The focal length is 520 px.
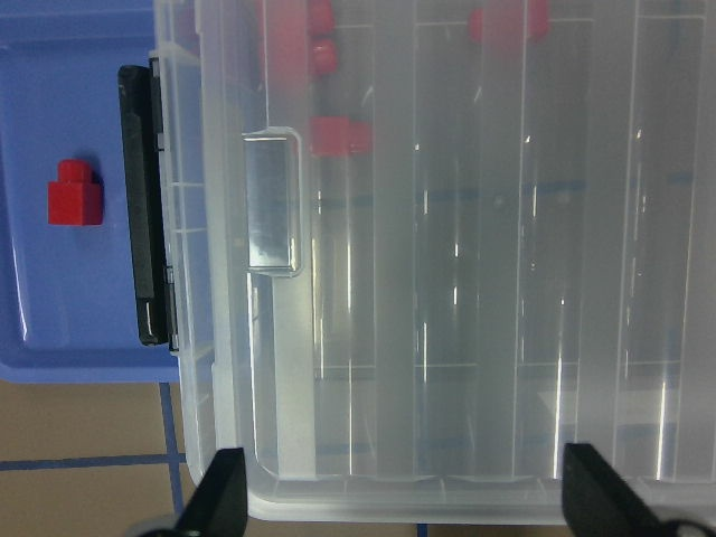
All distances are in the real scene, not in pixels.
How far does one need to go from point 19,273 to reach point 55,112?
155 mm

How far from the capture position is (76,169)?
1.498 ft

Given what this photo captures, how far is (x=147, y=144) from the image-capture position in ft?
1.060

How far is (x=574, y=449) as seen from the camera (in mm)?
138

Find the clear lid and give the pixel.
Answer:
(503, 279)

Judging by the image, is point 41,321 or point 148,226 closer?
point 148,226

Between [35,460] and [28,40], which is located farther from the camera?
[35,460]

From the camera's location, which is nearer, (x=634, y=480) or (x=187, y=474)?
(x=634, y=480)

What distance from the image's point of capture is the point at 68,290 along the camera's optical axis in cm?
49.1

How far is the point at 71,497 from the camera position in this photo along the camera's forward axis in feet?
1.704

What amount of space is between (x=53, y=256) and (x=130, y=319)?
0.092 metres

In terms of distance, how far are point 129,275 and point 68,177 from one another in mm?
100

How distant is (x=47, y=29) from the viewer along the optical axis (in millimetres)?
452

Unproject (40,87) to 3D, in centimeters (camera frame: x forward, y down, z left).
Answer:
(46.7, -16.5, 28.9)

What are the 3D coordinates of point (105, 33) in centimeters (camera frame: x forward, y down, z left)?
(45.5, -20.9, 22.5)

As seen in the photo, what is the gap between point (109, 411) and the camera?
50.5 centimetres

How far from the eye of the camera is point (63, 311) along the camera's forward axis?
19.42 inches

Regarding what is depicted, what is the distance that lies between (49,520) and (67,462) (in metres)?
0.068
